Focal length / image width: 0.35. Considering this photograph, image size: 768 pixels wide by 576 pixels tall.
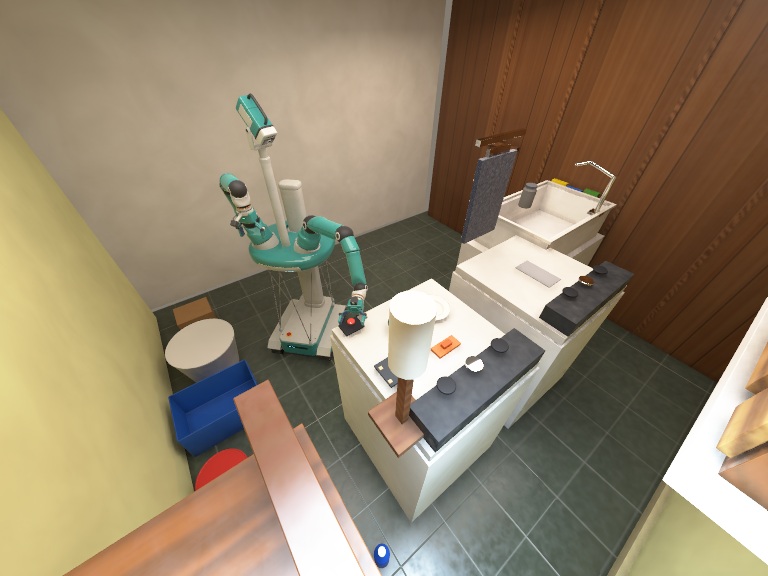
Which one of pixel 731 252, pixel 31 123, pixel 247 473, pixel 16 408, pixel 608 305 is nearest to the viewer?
pixel 247 473

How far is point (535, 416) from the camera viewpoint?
2.03 m

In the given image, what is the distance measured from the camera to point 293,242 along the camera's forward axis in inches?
74.98

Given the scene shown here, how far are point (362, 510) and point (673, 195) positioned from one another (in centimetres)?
283.1

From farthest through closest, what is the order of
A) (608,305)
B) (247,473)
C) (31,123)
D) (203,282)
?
1. (203,282)
2. (31,123)
3. (608,305)
4. (247,473)

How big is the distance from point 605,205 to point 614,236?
0.32 metres

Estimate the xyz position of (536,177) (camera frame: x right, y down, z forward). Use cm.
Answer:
(140.6, -101.9, 272.9)

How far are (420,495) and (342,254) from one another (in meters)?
2.61

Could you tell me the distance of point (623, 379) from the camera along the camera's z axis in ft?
7.38

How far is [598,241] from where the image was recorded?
240.1 centimetres

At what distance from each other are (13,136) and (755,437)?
2.95 m

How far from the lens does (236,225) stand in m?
1.25

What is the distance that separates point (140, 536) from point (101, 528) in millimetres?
785

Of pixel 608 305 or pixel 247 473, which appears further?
pixel 608 305

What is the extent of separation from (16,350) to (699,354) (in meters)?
3.79

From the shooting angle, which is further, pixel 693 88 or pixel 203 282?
pixel 203 282

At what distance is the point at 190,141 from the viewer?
2.25 meters

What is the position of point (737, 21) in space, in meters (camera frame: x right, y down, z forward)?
(1.864, -1.405, 1.561)

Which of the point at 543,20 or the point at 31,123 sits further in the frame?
the point at 543,20

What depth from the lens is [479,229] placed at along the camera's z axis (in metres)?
1.88

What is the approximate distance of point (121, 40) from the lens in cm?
179.3

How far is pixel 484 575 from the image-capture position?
1.44 metres

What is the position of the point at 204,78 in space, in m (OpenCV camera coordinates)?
(-1.278, -1.492, 2.108)
